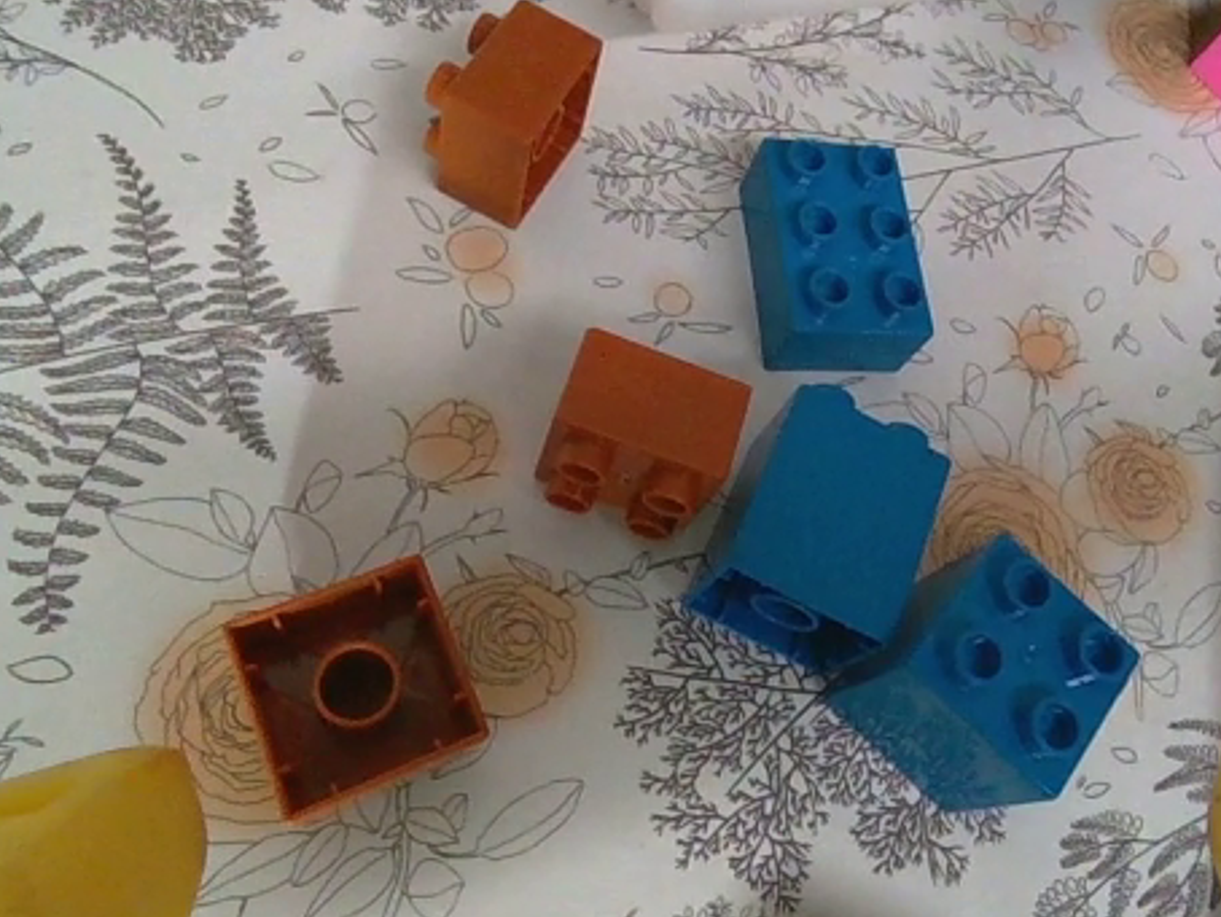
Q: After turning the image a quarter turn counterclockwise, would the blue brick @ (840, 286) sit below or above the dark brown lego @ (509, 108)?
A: above
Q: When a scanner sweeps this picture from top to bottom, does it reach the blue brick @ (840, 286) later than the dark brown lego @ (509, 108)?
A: yes
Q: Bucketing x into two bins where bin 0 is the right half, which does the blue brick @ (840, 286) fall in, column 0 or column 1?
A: column 0
